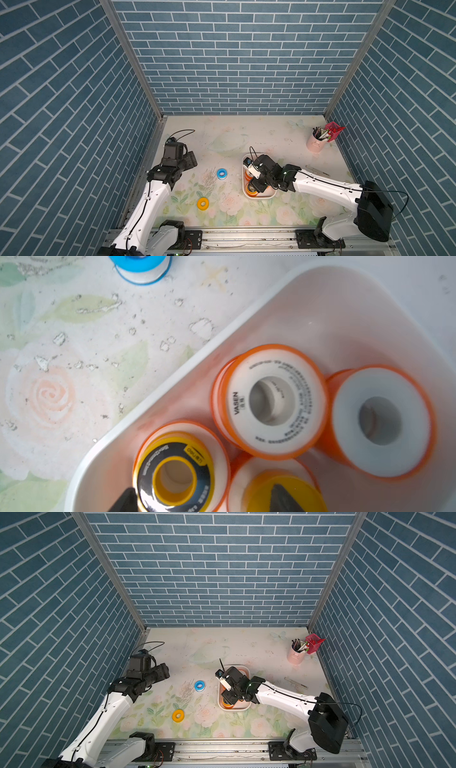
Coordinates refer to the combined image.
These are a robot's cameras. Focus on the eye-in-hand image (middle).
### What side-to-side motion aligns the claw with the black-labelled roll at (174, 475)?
Left by 1.8 centimetres.

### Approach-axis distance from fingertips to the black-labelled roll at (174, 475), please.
4.4 centimetres.

